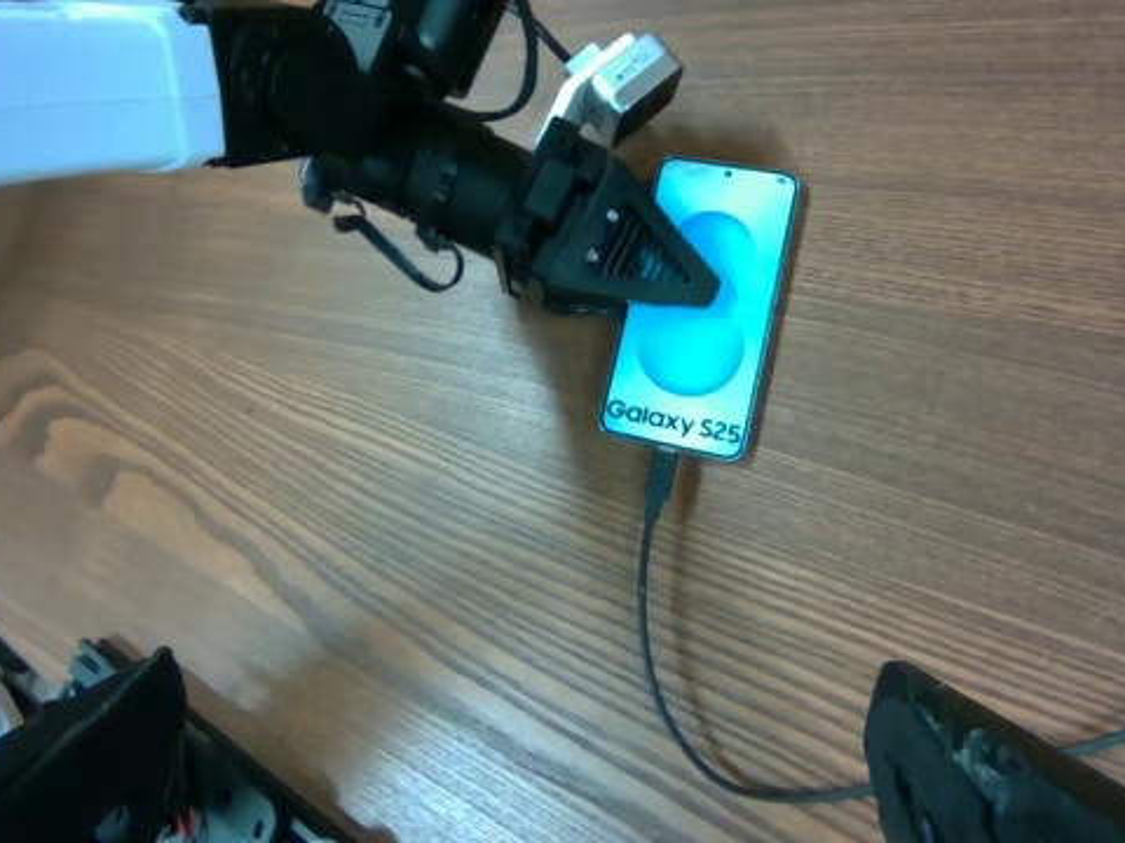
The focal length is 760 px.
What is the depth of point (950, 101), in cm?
34.8
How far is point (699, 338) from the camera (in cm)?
36.7
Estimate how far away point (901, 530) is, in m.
0.32
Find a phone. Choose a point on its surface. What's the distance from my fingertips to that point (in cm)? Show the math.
Where the fingertips would meet: at (522, 698), depth ≈ 9.5 cm
Phone: at (690, 352), depth ≈ 36.9 cm
Ahead = object depth - fingertip depth = 36.9 - 9.5 = 27.4 cm
Right of the fingertips ≈ 8.0 cm
Down from the fingertips ≈ -6.8 cm
Straight-line distance = √(ahead² + right² + down²) = √(27.4² + 8.0² + (-6.8)²) = 29.3 cm
